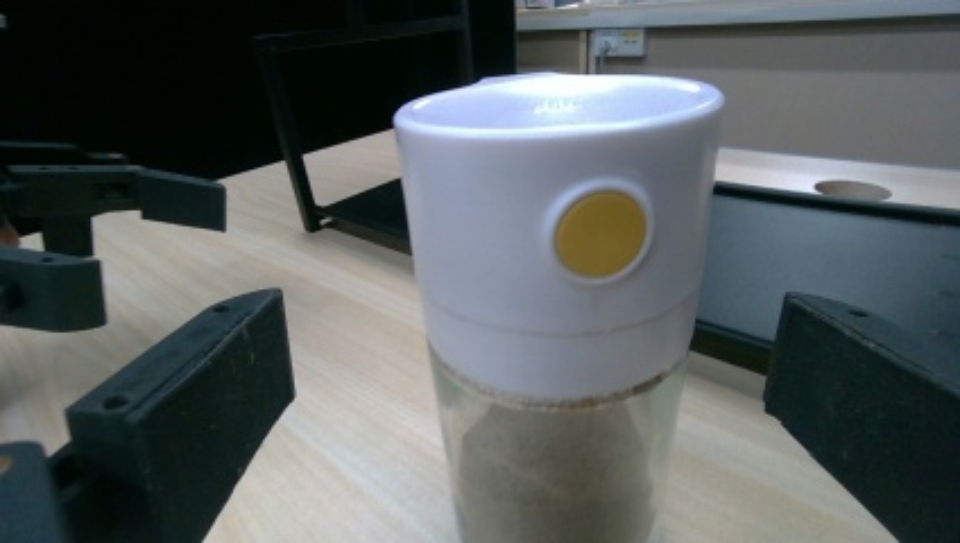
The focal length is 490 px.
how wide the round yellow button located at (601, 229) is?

1.5 cm

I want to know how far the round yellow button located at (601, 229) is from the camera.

7.7 cm

